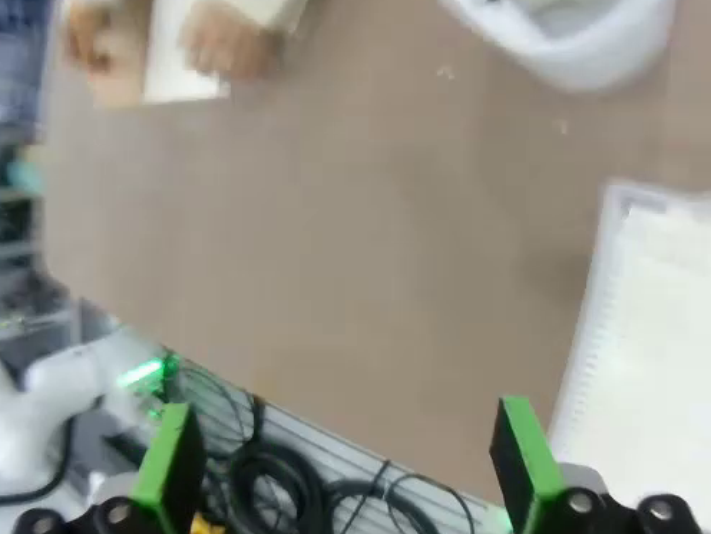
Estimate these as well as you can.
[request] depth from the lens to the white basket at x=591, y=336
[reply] about 14.4 in
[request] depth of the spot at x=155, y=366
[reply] about 34.8 in
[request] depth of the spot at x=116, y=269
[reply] about 28.4 in
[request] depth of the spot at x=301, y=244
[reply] about 20.9 in
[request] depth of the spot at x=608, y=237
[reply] about 14.6 in
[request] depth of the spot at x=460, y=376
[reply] about 18.1 in
